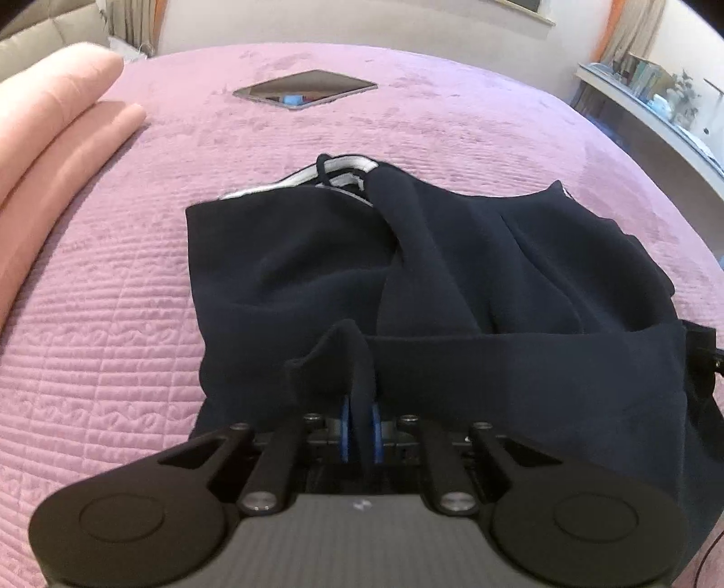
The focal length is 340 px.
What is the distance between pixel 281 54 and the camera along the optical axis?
0.762 metres

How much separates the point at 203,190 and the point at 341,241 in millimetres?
211

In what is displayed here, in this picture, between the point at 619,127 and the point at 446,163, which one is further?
the point at 619,127

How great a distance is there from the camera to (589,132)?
2.490 ft

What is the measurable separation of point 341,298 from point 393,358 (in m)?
0.051

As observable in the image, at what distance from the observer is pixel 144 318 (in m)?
0.234

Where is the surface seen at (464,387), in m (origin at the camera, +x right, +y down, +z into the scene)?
(0.054, 0.035, 0.167)

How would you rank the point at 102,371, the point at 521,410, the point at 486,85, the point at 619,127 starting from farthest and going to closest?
the point at 619,127 > the point at 486,85 > the point at 102,371 > the point at 521,410

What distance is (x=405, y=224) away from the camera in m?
0.213

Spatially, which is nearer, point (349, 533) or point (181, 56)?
point (349, 533)

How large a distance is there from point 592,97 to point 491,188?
2237 millimetres

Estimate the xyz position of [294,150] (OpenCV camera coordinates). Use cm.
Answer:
(-8.6, -22.2, 39.6)

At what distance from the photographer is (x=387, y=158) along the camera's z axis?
15.91 inches

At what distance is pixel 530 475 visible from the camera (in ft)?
0.209

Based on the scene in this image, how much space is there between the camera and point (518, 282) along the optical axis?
0.724 feet

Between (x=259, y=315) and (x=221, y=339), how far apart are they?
2.7cm

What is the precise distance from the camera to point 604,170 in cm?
56.3

